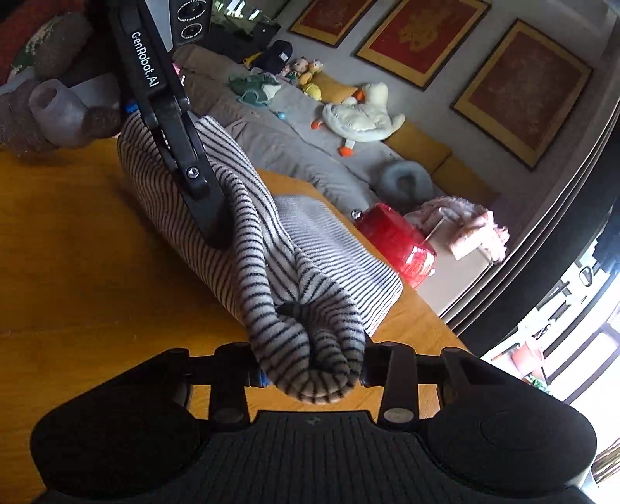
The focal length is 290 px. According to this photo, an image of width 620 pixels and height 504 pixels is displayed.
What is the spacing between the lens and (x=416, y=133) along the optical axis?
1.625m

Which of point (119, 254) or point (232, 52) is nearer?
point (119, 254)

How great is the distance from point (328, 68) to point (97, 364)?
2.498m

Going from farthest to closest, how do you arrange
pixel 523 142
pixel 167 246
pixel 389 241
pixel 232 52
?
pixel 232 52 → pixel 523 142 → pixel 389 241 → pixel 167 246

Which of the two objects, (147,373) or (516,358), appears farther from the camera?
(516,358)

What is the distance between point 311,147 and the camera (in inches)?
58.34

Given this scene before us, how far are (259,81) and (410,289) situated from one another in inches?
82.25

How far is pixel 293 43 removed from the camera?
6.962 ft

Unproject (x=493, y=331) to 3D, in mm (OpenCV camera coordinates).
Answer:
(922, 351, 1245)

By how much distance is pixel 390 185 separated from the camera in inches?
58.80

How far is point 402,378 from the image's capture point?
70 mm

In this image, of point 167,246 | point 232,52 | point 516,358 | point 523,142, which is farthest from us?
point 516,358

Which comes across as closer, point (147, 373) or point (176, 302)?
point (147, 373)

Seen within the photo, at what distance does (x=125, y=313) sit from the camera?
5.52 inches

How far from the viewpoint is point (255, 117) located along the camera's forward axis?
1.428 m

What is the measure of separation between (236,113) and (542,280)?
1.817m

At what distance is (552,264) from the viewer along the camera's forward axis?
104.3 centimetres

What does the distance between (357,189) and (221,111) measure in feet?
2.990

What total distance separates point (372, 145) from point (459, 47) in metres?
1.071

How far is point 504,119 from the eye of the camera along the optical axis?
4.465ft

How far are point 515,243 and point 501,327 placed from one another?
0.536 meters

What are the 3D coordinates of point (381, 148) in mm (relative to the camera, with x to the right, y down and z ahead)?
(410, -688, 1615)

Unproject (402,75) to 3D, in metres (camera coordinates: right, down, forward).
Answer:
(0.640, -1.336, 1.680)
